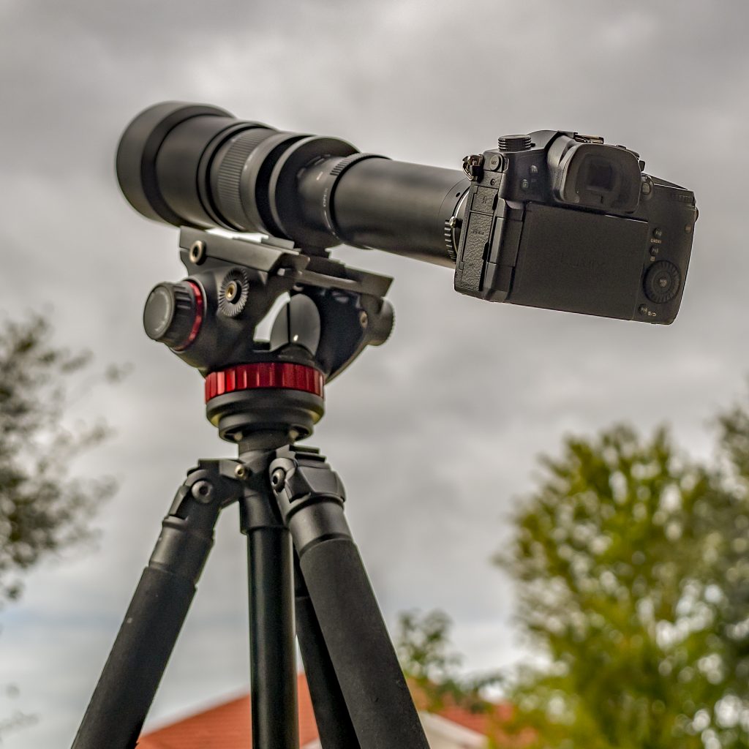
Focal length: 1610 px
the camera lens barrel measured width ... 70 millimeters.
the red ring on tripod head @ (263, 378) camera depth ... 1069 millimeters.
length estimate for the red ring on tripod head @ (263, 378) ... 79 millimeters.
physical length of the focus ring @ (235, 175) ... 66 millimeters.
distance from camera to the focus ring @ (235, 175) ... 1131 millimeters.
